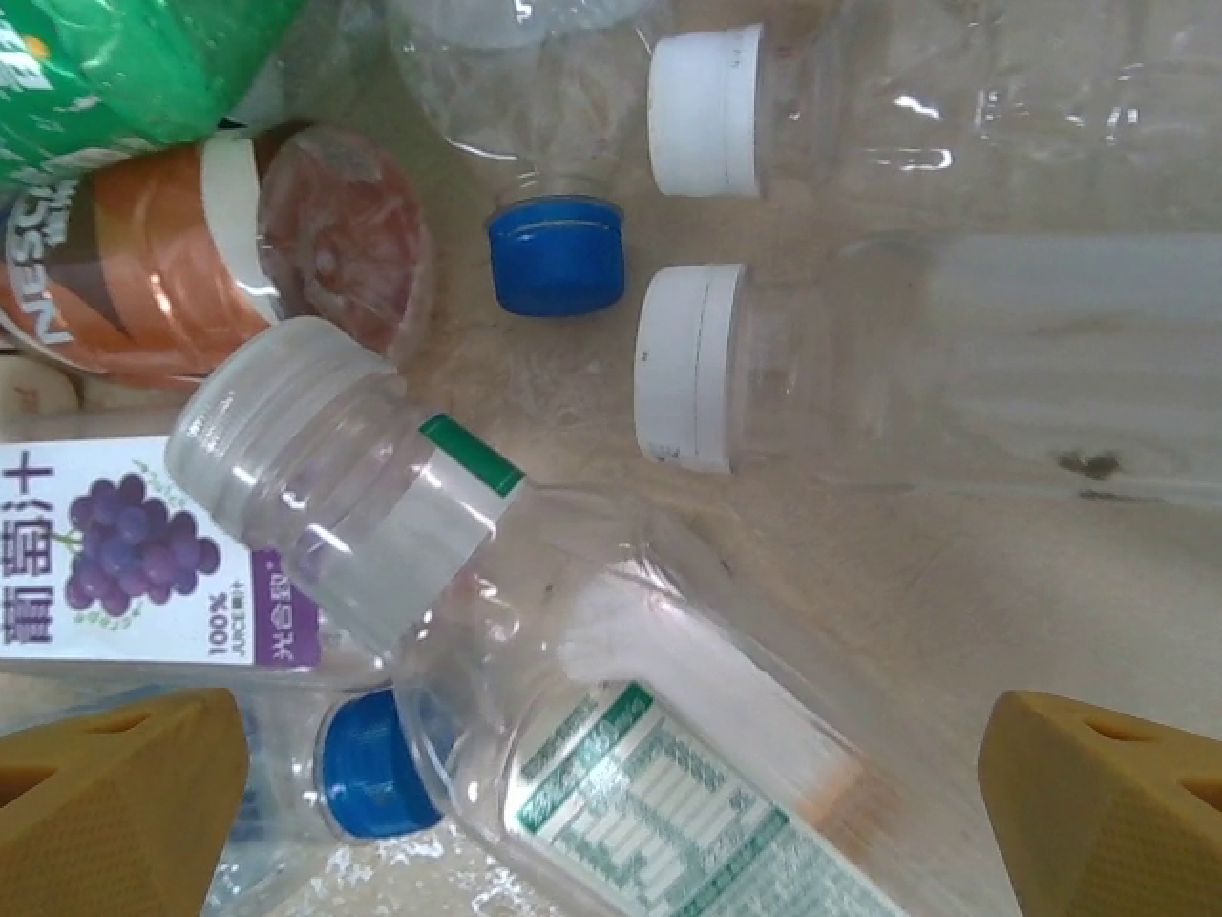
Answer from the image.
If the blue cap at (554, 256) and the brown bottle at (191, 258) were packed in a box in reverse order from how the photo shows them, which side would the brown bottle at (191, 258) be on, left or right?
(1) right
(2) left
1
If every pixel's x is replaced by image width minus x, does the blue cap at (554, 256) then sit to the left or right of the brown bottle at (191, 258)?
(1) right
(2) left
2
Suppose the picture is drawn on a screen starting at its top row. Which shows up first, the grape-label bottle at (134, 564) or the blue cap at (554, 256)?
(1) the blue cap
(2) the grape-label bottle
1
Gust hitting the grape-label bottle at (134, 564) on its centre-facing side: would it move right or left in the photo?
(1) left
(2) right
1
